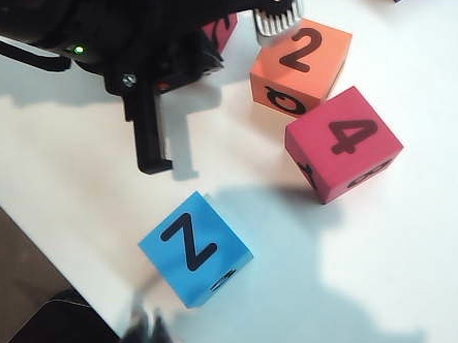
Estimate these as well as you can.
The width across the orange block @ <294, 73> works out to 52 millimetres.
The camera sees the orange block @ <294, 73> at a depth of 307 millimetres.
